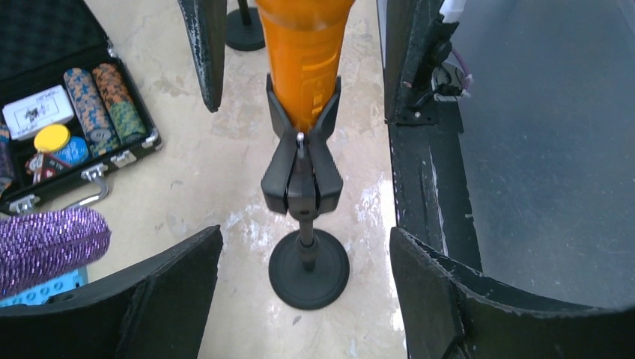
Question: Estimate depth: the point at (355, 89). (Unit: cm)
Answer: 58 cm

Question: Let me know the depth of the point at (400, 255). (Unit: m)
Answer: 0.13 m

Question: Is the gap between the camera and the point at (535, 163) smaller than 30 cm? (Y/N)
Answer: N

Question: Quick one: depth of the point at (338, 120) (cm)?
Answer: 55 cm

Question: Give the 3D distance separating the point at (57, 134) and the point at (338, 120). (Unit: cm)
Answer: 45 cm

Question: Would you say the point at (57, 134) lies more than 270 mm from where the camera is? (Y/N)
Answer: Y

